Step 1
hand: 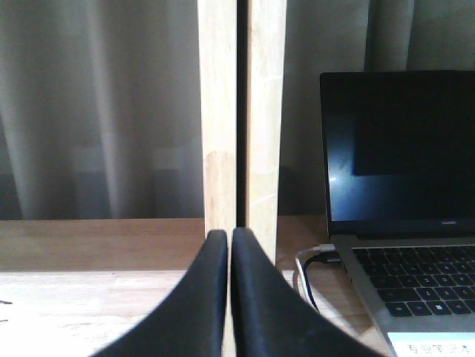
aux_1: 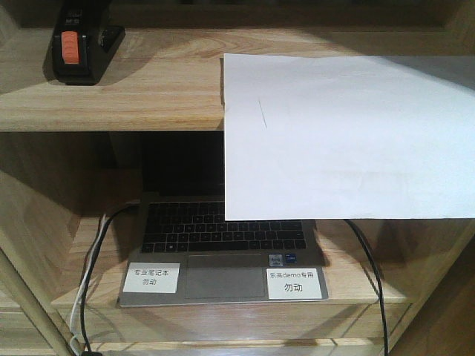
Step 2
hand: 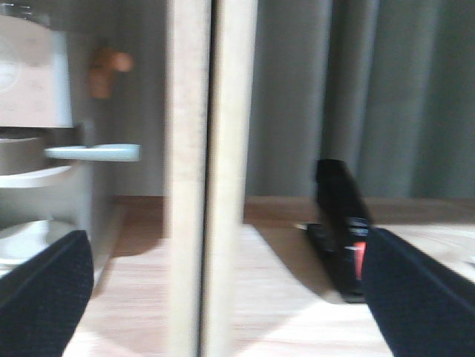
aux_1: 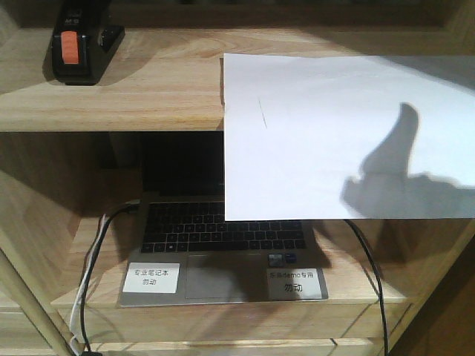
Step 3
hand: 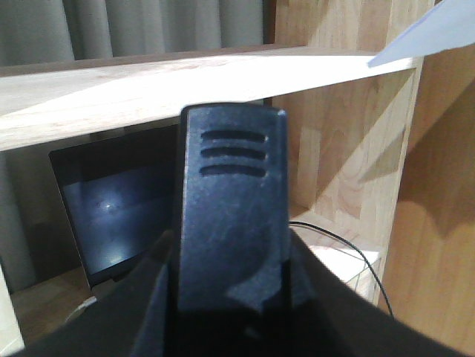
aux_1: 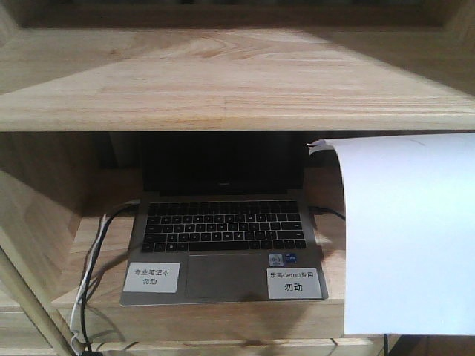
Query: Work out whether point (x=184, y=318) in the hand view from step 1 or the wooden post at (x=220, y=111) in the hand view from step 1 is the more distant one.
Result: wooden post at (x=220, y=111) in the hand view from step 1
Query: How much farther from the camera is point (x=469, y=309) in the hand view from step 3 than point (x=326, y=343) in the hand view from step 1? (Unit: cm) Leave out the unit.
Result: 63.2
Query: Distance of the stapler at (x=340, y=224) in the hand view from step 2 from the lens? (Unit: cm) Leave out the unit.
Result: 33.0
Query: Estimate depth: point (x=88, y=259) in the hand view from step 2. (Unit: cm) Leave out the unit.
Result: 11.2
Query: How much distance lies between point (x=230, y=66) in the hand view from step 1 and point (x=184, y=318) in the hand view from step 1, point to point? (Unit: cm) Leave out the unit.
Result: 11.8
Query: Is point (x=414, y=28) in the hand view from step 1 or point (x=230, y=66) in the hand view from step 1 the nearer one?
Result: point (x=230, y=66) in the hand view from step 1
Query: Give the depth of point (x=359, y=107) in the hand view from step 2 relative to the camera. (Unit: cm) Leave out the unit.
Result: 57.8
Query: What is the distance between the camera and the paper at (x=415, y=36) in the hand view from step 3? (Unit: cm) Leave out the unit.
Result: 32.7
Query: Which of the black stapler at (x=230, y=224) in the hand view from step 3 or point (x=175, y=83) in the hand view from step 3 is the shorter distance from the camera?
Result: black stapler at (x=230, y=224) in the hand view from step 3
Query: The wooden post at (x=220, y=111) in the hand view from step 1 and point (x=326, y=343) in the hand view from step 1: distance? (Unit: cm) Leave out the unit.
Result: 12.4
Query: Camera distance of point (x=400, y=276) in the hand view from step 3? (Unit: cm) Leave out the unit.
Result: 78.4
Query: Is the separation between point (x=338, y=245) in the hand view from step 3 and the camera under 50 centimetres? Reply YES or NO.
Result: NO
